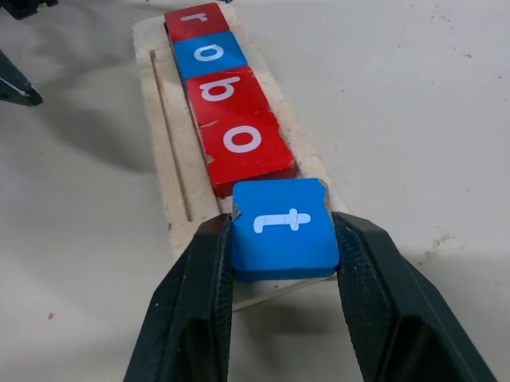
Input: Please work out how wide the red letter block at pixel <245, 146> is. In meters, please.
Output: 0.027 meters
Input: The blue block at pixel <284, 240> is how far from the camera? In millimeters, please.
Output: 88 millimeters
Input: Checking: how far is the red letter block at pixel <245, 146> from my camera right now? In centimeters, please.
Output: 11.0 centimeters
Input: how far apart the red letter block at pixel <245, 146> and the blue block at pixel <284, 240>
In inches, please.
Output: 1.5 inches
